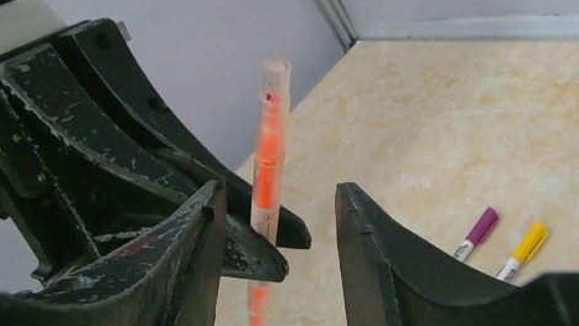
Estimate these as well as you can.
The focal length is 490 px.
Input: From the camera's view, which side of the purple-capped pen @ column 489, row 218, right or left, is farther from the gripper?
Output: right
Input: If you slide a card upward over the picture from the bottom, which of the orange pen @ column 274, row 97 or the yellow-ended pen @ column 536, row 237 disappears later?
Output: the orange pen
Input: Would the purple-capped pen @ column 489, row 218 have a bigger row number than the orange pen @ column 274, row 97 in an image array where row 0 is the top?
Output: yes
Input: To push the purple-capped pen @ column 489, row 218 off the nearer of the photo's left and right edges, which side of it do I poke, left or right?
Output: left
Input: If you removed whichever of the yellow-ended pen @ column 536, row 237 or the orange pen @ column 274, row 97 is further left in the image, which would remain?
Output: the yellow-ended pen
Input: Which is horizontally closer to the left edge of the image, the yellow-ended pen @ column 536, row 237 or the orange pen @ column 274, row 97?
Output: the orange pen
